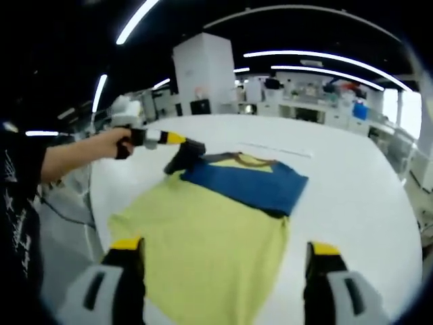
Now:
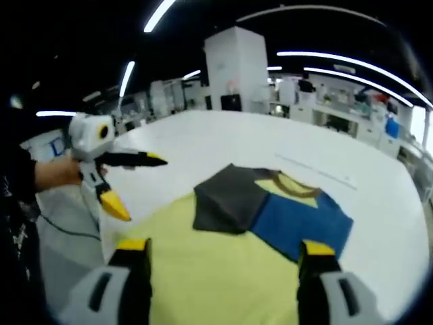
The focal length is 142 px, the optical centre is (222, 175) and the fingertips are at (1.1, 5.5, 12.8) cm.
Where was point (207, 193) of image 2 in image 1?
[181, 175]
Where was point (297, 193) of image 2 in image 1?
[254, 165]
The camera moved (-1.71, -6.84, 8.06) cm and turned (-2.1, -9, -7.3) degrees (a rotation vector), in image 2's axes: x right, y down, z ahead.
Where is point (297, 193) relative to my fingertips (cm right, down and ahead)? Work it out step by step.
Same point in image 1: (254, 165)
Lens distortion: too large to triangulate
Estimated depth ≈ 29.1 cm
Right of the camera ≈ 17.0 cm
Down from the camera ≈ 4.2 cm
From the fingertips = (right, down, depth) - fingertips = (17.0, 4.2, 29.1) - (1.1, 5.5, 12.8) = (15.9, -1.3, 16.3) cm
If I closed now, would that point be between the fingertips? no
